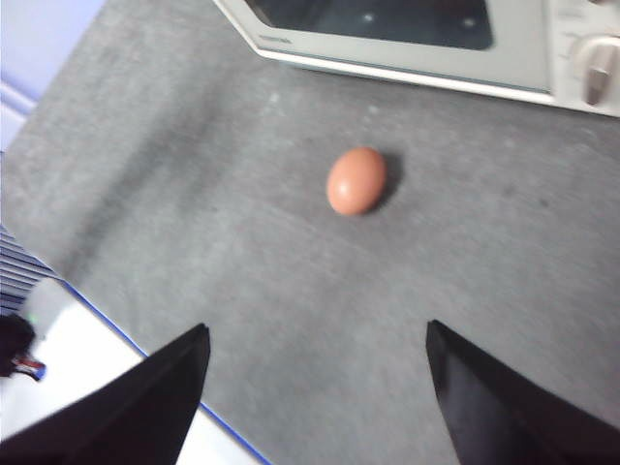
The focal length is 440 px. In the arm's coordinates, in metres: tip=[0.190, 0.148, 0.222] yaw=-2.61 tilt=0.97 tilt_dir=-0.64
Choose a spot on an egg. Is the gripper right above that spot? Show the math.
Egg: pixel (356, 179)
Spot straight below the gripper: (472, 410)
Error right in the image ~ -0.053 m
Error up in the image ~ 0.167 m
Image right, in the arm's axes = (cos(yaw), sin(yaw)) = (cos(-2.61), sin(-2.61)) = (-0.862, -0.507)
Image up, in the arm's axes = (-sin(yaw), cos(yaw)) = (0.507, -0.862)
Move = error right * image right + error up * image up = -0.053 * (-0.862, -0.507) + 0.167 * (0.507, -0.862) = (0.130, -0.117) m
Goal = tip + move = (0.190, 0.148) + (0.130, -0.117) = (0.320, 0.031) m
Distance to move = sqrt(0.130**2 + (-0.117)**2) = 0.175 m
Lined up (within 0.02 m)? 0.175 >= 0.02, so no
